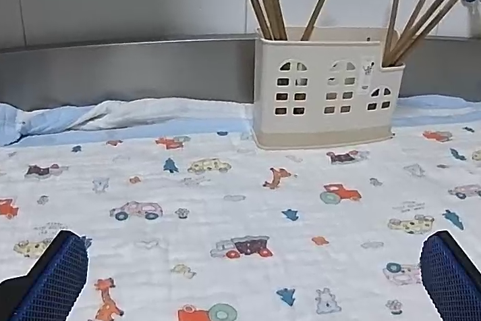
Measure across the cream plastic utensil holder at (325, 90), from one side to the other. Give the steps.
Actual size ≈ 15.5 cm
Edge pixels: (328, 28), (328, 146)
Size in pixels = 146 - 28 = 118 px
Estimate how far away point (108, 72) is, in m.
0.557
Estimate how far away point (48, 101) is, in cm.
55.7
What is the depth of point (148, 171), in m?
0.470
